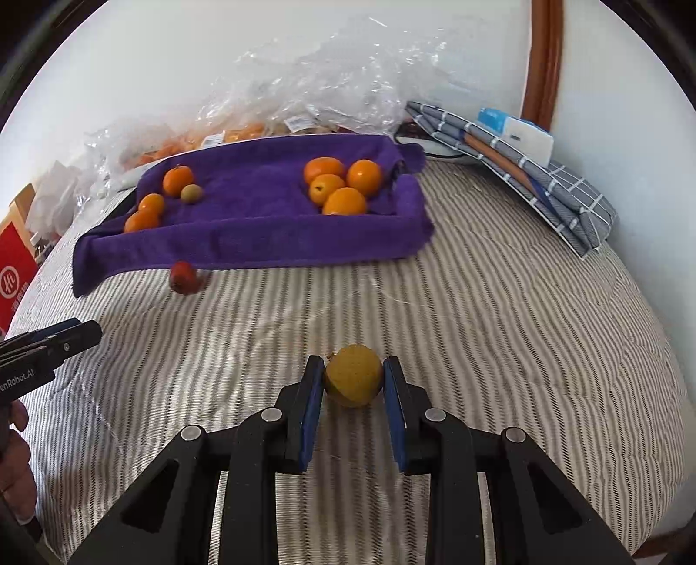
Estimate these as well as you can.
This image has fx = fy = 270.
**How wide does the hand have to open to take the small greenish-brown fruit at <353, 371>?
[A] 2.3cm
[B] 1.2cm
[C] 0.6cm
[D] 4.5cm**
A

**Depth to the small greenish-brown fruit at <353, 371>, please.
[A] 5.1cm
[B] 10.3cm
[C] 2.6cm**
B

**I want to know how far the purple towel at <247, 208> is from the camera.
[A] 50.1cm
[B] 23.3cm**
B

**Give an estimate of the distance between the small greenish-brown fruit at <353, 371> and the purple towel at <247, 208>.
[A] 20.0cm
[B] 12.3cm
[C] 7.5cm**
A

